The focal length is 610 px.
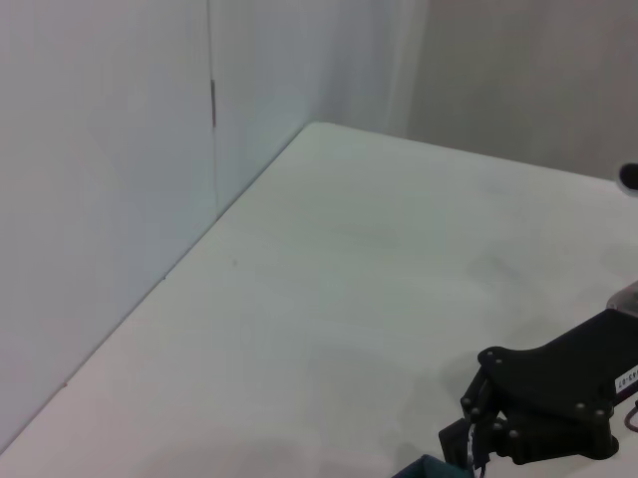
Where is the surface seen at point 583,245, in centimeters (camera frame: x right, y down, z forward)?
(27.7, 0.4, 62.6)

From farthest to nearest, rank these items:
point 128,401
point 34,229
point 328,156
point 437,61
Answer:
point 437,61
point 328,156
point 128,401
point 34,229

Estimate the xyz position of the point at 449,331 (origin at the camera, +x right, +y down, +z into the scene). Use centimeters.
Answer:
(11.5, 7.5, 51.3)

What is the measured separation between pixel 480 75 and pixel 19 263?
1.335 meters

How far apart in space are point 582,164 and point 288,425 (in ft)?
4.279

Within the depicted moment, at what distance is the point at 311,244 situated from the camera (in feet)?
1.957

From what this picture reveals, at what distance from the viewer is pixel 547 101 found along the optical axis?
4.807 ft

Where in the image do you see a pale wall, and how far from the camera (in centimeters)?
(101, 150), 40.8 centimeters

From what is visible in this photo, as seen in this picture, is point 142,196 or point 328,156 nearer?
point 142,196

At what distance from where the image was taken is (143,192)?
47.1 centimetres

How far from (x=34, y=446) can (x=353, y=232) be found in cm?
34.3

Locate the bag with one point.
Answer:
(433, 468)

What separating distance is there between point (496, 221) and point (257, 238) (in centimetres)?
25.7

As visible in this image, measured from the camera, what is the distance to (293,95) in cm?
72.9

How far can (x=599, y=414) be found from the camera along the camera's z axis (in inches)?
11.88

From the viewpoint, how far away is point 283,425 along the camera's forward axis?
427mm

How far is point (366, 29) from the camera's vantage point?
96.9 centimetres

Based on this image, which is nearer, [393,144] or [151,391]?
[151,391]

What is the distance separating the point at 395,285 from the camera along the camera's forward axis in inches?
21.93
